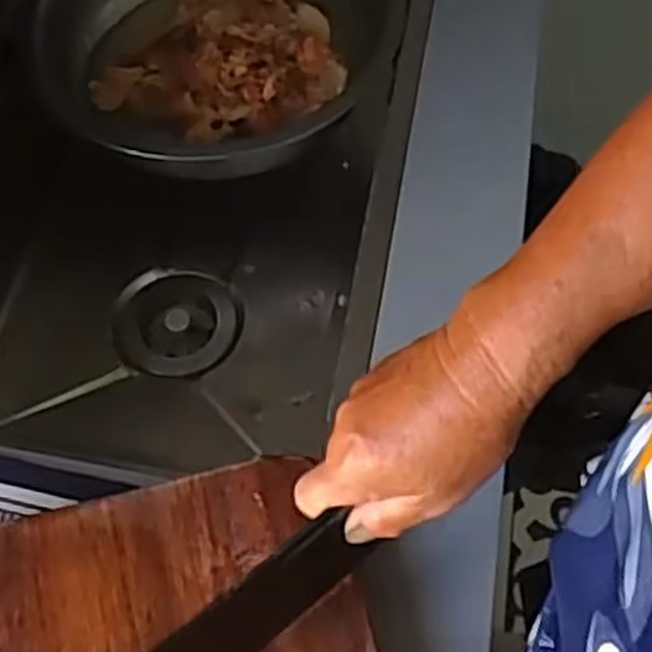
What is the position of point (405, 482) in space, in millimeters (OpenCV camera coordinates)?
(35, 68, 395)

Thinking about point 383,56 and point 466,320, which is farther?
point 383,56

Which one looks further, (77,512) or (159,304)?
(159,304)

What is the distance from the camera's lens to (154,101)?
830mm

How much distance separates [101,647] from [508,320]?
0.27 m

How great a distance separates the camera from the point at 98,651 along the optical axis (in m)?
0.47

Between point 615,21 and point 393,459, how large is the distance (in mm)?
839

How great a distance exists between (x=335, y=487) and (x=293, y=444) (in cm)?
35.3

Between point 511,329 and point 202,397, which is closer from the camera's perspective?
point 511,329

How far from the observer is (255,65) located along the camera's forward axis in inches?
32.05

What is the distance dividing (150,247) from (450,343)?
529 mm

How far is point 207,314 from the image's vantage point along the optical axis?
876mm

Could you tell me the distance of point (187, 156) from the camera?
2.285ft

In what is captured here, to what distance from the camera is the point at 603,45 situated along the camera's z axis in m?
1.06

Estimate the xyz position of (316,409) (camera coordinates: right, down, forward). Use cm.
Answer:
(-0.9, 7.1, 76.7)

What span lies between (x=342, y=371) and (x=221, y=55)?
36.2 centimetres

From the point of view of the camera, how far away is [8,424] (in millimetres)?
786

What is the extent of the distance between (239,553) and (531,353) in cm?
21.0

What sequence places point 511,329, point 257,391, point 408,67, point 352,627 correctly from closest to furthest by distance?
point 511,329
point 352,627
point 408,67
point 257,391

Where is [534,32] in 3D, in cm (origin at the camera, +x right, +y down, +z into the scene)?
(24.8, -35.0, 104.6)

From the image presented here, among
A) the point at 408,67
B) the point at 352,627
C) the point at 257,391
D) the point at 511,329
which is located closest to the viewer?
the point at 511,329

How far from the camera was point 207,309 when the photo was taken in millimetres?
873

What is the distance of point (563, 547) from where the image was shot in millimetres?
348
